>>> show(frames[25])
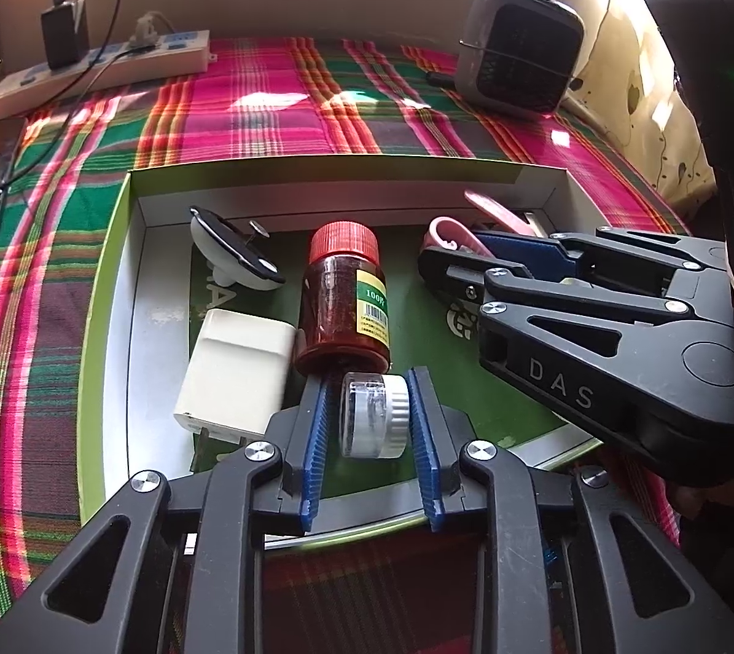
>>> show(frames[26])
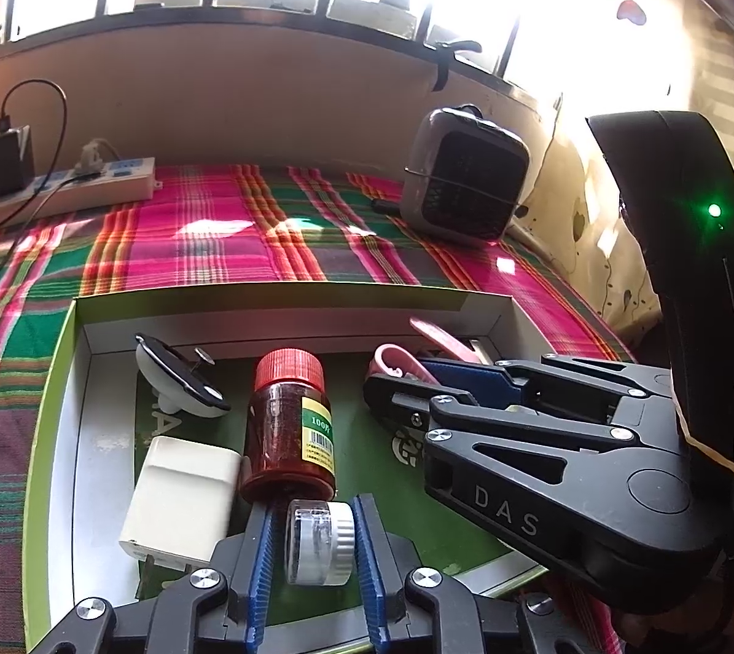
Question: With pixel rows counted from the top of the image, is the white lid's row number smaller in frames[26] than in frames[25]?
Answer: no

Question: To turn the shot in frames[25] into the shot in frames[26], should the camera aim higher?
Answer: yes

